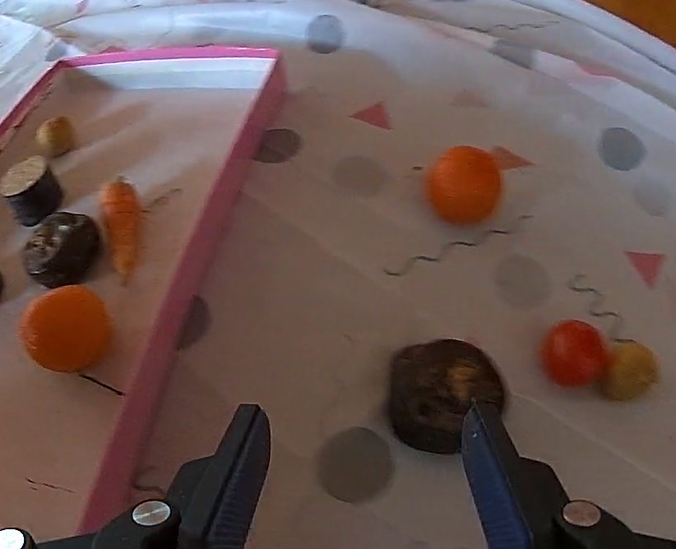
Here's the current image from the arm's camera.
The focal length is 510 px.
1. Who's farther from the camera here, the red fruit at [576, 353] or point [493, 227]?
point [493, 227]
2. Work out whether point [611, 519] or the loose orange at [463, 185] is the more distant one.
loose orange at [463, 185]
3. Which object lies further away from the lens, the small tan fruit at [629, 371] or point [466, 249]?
point [466, 249]
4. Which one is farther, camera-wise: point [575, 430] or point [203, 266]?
point [203, 266]
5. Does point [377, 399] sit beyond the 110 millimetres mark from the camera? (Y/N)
Y
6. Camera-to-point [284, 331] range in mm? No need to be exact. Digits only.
225
